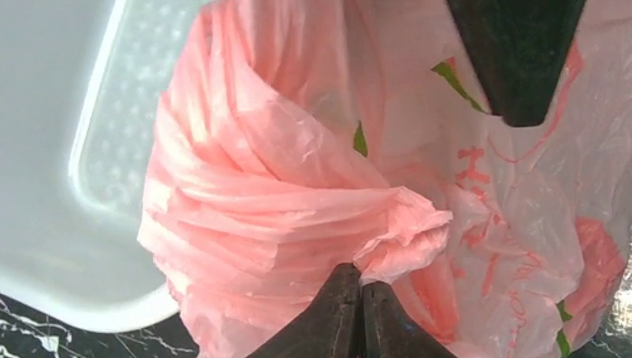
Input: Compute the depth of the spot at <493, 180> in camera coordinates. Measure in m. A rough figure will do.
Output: Around 0.20 m.
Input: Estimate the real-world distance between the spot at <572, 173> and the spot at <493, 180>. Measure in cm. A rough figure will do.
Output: Around 5 cm, point to point.
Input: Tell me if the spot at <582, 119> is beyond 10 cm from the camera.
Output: yes
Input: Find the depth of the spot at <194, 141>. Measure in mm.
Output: The depth is 132 mm.
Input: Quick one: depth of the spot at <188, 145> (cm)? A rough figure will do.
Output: Maybe 13 cm.
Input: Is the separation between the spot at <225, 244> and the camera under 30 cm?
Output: yes
